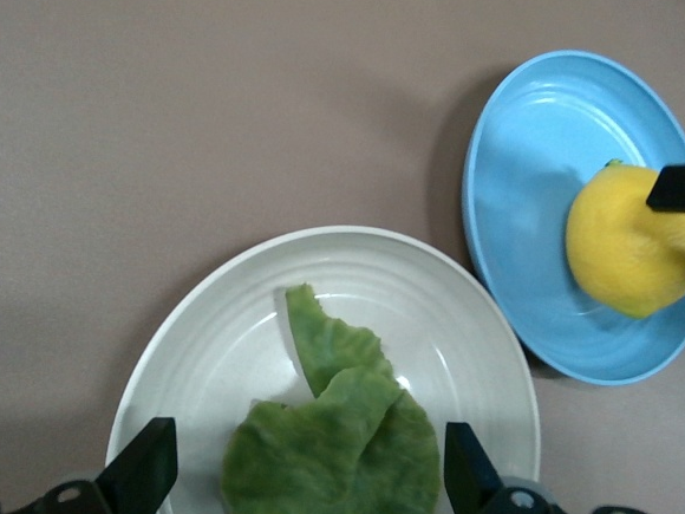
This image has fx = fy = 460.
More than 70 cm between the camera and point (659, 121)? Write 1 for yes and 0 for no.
0

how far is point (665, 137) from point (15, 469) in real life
39.9 cm

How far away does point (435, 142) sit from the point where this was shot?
25.9 cm

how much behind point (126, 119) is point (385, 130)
4.9 cm

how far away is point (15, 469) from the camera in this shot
16.6 cm

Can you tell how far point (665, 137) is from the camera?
30.8 cm

